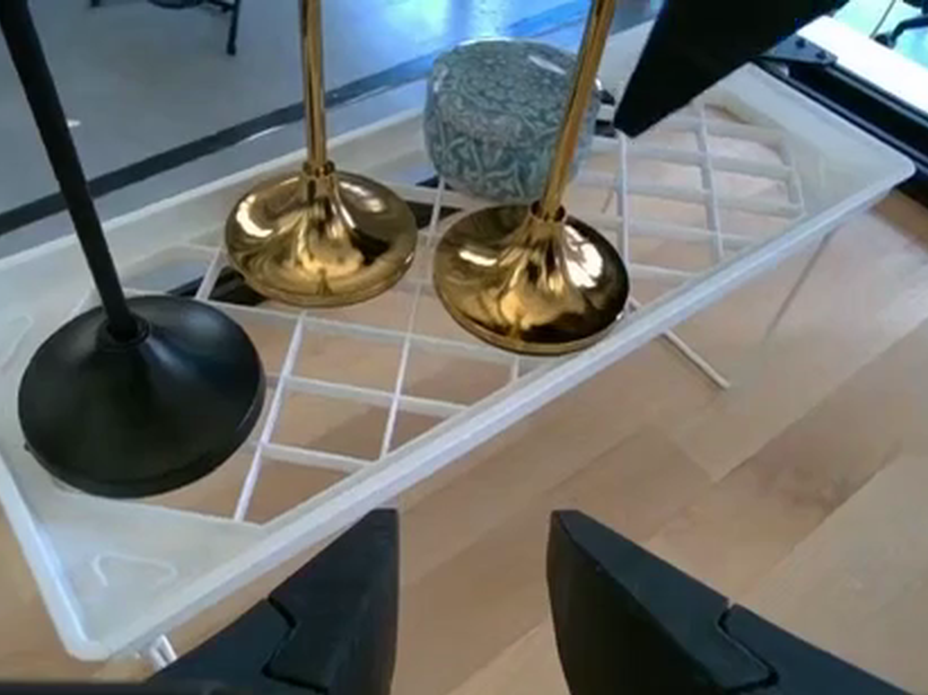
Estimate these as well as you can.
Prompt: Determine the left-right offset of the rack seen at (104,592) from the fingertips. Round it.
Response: left by 8 cm

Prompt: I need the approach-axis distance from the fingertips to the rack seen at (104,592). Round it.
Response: about 6 cm

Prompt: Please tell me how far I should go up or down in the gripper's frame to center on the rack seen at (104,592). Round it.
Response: down by 5 cm

